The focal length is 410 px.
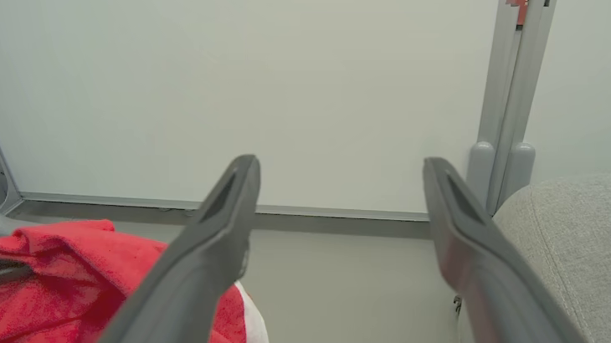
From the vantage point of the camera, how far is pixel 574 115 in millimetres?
639

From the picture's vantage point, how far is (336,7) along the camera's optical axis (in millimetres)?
615

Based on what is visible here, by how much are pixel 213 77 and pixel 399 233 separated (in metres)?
0.481

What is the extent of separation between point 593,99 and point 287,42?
50.0 cm

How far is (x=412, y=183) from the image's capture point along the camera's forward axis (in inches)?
29.71

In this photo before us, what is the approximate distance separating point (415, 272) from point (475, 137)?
0.269m

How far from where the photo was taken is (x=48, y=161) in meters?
0.869

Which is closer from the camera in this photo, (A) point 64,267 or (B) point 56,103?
(A) point 64,267

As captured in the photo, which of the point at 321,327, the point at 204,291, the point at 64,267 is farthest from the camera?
the point at 321,327

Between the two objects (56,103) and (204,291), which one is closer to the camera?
(204,291)

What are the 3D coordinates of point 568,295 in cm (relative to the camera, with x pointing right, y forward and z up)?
(19.6, 30.2, -9.3)

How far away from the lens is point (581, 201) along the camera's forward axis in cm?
37.1

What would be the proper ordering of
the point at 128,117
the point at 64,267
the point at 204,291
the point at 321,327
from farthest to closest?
the point at 128,117 > the point at 321,327 > the point at 64,267 > the point at 204,291

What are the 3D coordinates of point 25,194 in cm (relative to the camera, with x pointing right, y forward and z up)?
(-61.4, 92.9, -5.0)

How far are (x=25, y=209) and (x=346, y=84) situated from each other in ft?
2.613

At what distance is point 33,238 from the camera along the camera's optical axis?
0.186 metres

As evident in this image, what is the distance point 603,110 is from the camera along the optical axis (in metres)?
0.626

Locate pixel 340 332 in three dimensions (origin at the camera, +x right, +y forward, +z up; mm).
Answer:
(56, 670, -254)

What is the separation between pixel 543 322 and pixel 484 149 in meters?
0.678

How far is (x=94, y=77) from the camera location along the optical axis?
748 millimetres

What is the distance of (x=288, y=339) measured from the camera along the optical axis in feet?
2.199

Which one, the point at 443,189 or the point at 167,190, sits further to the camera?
the point at 167,190

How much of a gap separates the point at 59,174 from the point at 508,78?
2.915ft
